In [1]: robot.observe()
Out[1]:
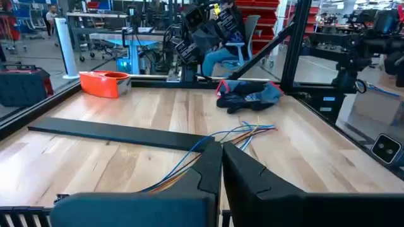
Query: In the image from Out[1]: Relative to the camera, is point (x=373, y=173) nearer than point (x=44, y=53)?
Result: yes
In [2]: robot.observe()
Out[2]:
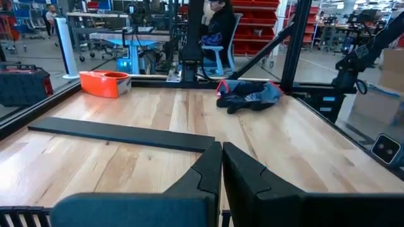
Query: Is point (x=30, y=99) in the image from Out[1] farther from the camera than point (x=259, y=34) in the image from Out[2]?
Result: no
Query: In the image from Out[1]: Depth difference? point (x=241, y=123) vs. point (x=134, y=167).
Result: 169 mm
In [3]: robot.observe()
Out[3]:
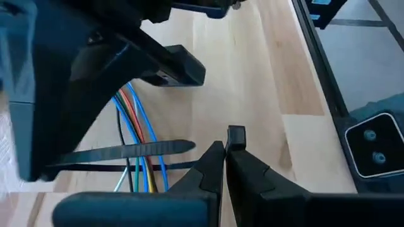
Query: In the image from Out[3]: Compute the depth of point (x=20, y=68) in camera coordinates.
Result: 90 mm
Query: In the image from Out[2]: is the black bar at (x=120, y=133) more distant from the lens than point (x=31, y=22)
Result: no
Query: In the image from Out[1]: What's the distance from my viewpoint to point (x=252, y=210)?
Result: 62 mm
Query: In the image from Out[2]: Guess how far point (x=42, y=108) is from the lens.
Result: 519 mm
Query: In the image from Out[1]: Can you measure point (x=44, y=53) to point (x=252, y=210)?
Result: 5362 mm
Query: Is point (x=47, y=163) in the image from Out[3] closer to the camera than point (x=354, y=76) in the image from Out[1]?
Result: yes
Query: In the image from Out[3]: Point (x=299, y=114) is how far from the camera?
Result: 198 mm
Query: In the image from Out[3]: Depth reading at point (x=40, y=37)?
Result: 78 mm
